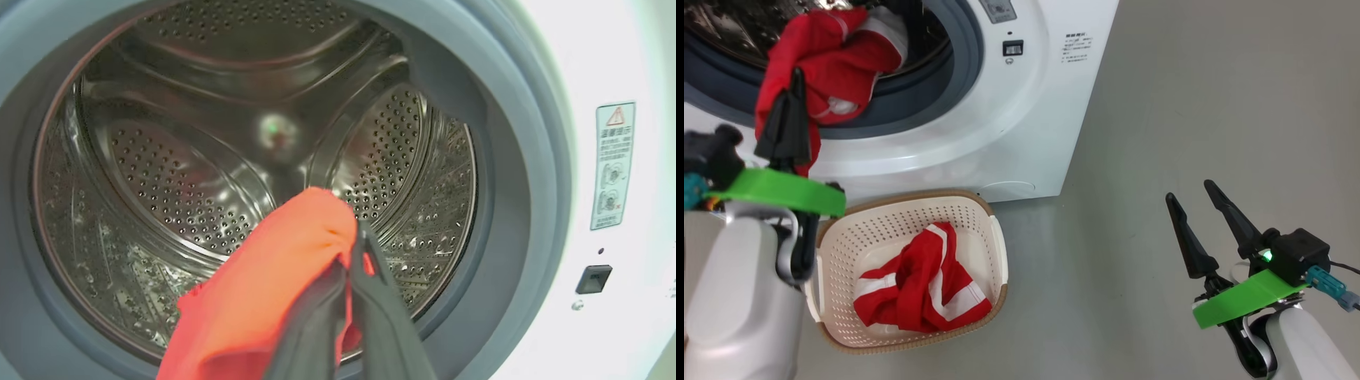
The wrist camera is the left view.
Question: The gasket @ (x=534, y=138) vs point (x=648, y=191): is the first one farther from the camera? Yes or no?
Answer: no

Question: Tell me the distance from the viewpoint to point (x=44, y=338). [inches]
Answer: From the lens, point (x=44, y=338) is about 7.4 inches away.

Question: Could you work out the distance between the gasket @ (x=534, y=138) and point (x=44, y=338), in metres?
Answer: The direct distance between the gasket @ (x=534, y=138) and point (x=44, y=338) works out to 0.264 metres.

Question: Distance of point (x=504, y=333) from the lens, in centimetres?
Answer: The depth of point (x=504, y=333) is 19.6 centimetres.

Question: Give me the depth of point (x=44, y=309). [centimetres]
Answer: The range from the camera to point (x=44, y=309) is 19.8 centimetres.

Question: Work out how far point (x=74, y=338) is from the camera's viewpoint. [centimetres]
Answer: Measured from the camera, point (x=74, y=338) is 21.2 centimetres away.

